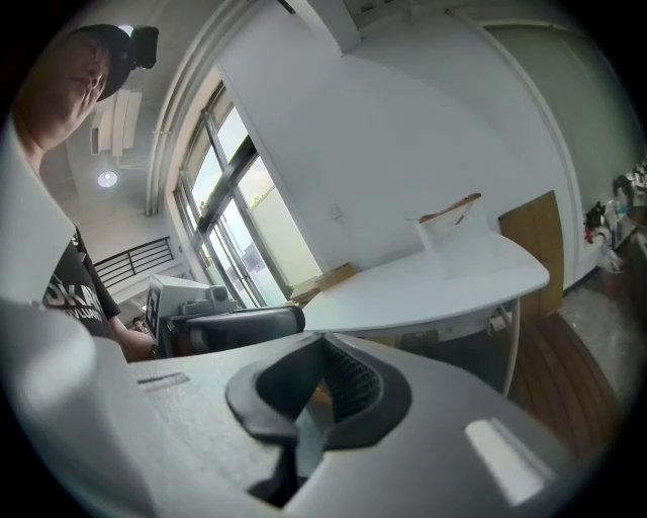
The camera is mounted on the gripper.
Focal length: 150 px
Input: Which is farther out, the spot at pixel 279,297 or the spot at pixel 314,149?
[1] the spot at pixel 279,297
[2] the spot at pixel 314,149
Output: [1]
Input: Of the two, the spot at pixel 324,289 and the spot at pixel 412,208, which is closest to the camera?
[1] the spot at pixel 324,289
[2] the spot at pixel 412,208
Output: [2]
Input: If I'm looking through this camera, how far away is the spot at pixel 298,294?
[1] 2.79 m
[2] 1.31 m
Output: [2]
Input: The spot at pixel 275,289 or the spot at pixel 307,193, which one's closer?
[1] the spot at pixel 275,289
[2] the spot at pixel 307,193
Output: [2]
Input: Let me check the distance from the spot at pixel 279,297 to the spot at pixel 324,289.
[1] 0.50 m
[2] 1.46 m
[3] 0.86 m
[4] 0.29 m
Output: [2]
Input: Report the point-to-point distance between the spot at pixel 307,193 and the spot at pixel 298,294.
[1] 0.56 m
[2] 0.22 m
[3] 0.89 m
[4] 0.35 m
Output: [3]
